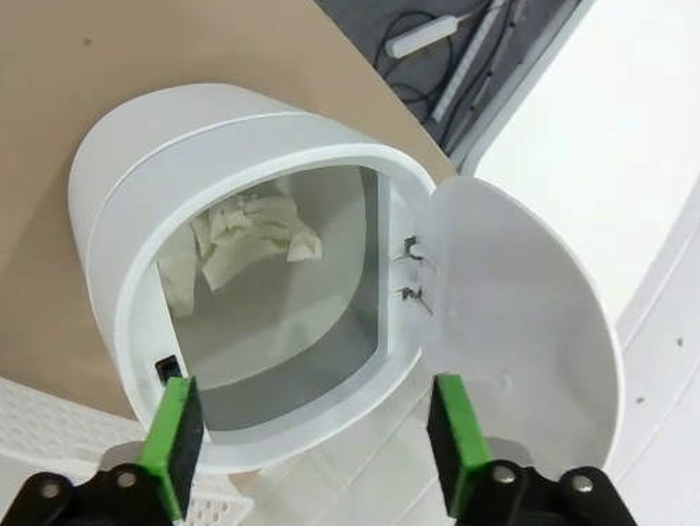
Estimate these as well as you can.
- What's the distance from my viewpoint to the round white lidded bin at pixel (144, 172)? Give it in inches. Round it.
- Looks like 6 in.
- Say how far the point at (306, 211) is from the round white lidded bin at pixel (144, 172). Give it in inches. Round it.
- Somewhere around 5 in.
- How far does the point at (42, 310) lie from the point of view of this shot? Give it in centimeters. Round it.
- I'd say 25 cm.
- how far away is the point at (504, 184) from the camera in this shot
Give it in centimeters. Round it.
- Close to 45 cm.
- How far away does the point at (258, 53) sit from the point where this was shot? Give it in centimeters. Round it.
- Estimated at 26 cm.
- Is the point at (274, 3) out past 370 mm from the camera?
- no
